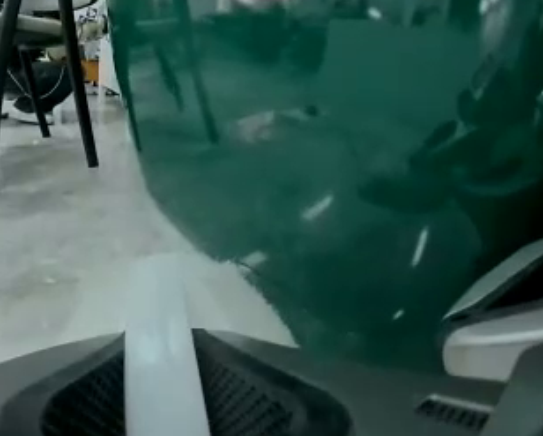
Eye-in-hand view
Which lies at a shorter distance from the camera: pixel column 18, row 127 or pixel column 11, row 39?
Pixel column 11, row 39.
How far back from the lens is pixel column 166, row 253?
47.0cm.
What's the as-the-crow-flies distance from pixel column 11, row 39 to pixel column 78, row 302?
58.2cm.
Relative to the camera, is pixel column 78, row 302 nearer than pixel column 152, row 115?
Yes.
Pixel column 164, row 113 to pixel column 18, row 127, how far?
102.7cm.
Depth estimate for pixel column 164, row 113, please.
45.1cm.
